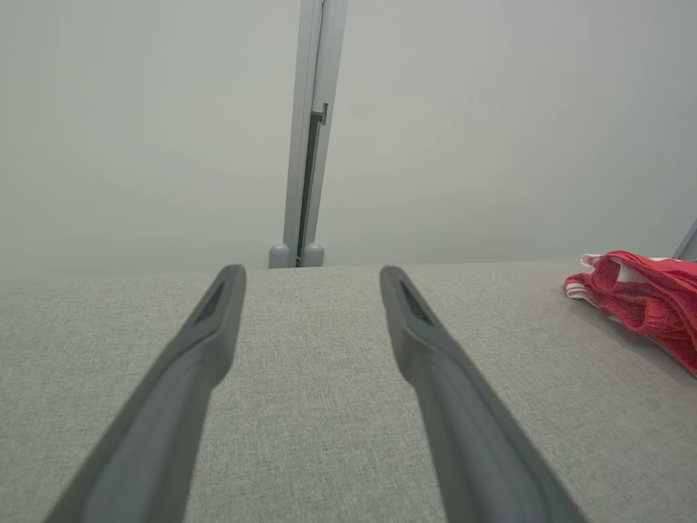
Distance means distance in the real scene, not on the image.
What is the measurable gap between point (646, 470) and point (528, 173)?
0.679 metres

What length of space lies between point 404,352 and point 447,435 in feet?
0.070

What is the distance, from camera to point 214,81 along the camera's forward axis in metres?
0.528

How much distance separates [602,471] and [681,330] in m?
0.180

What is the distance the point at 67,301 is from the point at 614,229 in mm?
1141

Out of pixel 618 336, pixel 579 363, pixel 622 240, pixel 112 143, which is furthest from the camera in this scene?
pixel 622 240

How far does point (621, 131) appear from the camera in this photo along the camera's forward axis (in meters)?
0.797

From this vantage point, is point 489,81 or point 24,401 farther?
point 489,81

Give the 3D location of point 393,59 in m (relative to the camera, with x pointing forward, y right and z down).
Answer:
(0.591, 0.076, -0.339)

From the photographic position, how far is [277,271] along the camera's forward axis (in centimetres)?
39.3

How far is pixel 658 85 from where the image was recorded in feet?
2.495

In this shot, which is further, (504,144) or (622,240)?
(622,240)

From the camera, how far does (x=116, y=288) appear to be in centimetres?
32.8

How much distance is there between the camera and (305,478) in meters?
0.191

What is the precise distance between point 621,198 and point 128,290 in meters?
1.061

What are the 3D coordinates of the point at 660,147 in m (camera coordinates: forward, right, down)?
(0.846, 0.724, -0.266)

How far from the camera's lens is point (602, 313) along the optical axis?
0.386m

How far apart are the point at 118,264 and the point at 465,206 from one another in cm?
70.6

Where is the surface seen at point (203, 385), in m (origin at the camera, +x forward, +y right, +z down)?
(0.073, -0.030, 0.026)

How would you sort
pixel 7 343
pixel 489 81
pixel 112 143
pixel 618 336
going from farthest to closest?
pixel 489 81 → pixel 112 143 → pixel 618 336 → pixel 7 343

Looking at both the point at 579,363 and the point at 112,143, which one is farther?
the point at 112,143

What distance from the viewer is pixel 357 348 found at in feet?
0.938

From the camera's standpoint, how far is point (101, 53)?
0.466 meters
